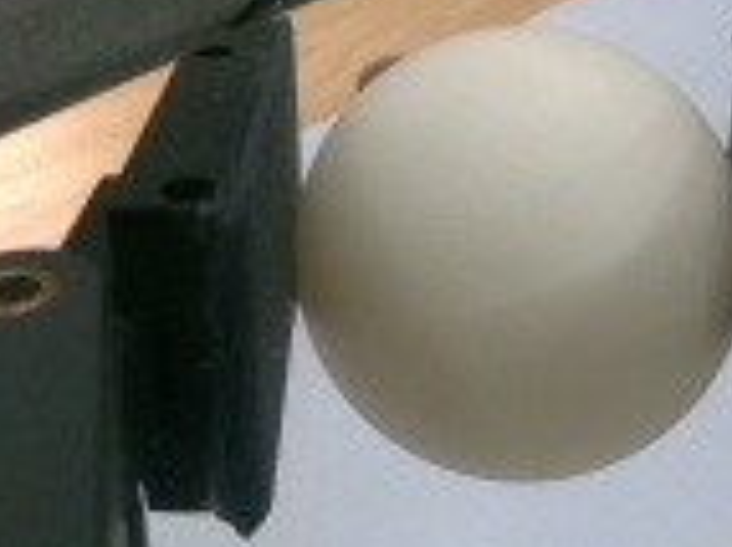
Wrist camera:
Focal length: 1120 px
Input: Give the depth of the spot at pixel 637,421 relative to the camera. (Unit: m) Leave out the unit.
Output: 0.104
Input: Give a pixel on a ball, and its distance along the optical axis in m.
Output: 524,258, 0.099 meters
